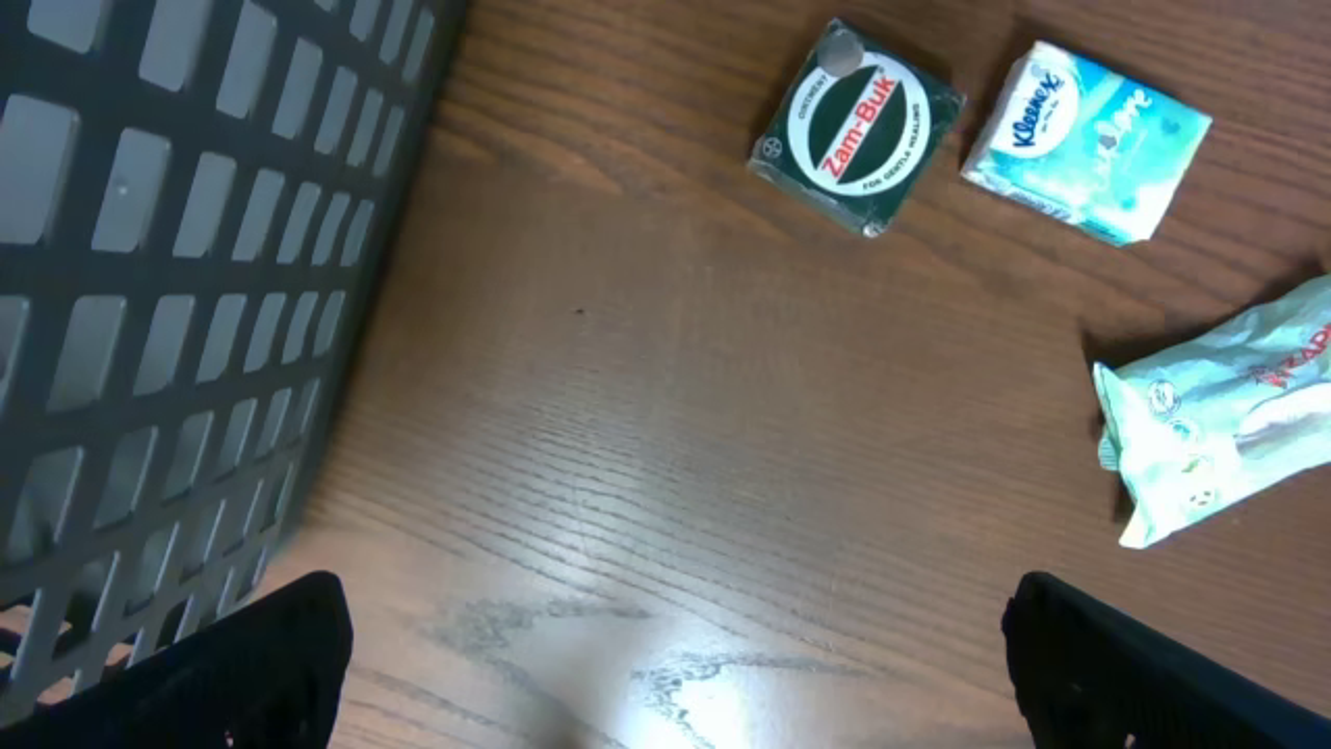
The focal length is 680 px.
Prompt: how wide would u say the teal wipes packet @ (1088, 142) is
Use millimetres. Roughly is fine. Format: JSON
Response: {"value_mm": 75}

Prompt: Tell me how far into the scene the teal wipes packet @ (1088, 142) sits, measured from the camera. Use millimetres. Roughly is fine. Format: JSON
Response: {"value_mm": 258}

